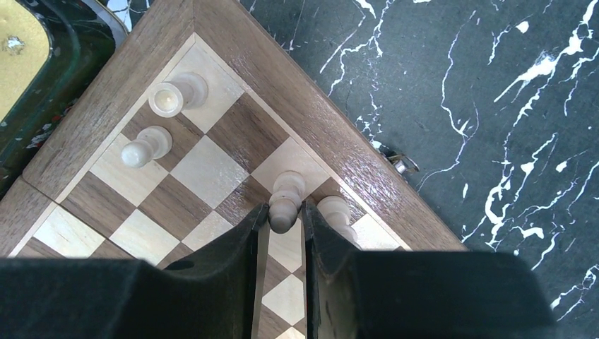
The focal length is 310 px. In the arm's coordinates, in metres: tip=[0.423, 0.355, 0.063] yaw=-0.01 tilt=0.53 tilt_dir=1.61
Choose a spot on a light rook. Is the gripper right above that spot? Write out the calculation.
Light rook: pixel (176, 94)
Going straight down, the gripper lands at: (283, 208)
Gap right in the image ≈ -0.039 m
Gap up in the image ≈ 0.056 m
Image right, in the arm's axes = (cos(yaw), sin(yaw)) = (cos(-0.01), sin(-0.01)) = (1.000, -0.010)
Image up, in the arm's axes = (-sin(yaw), cos(yaw)) = (0.010, 1.000)
Move = gap right × image right + gap up × image up = -0.039 × (1.000, -0.010) + 0.056 × (0.010, 1.000) = (-0.038, 0.056) m
Target = tip + move = (0.423, 0.355) + (-0.038, 0.056) = (0.385, 0.411) m
Distance to move = √((-0.038)² + 0.056²) = 0.068 m
Lined up (within 0.02 m)? 0.068 ≥ 0.02, so no
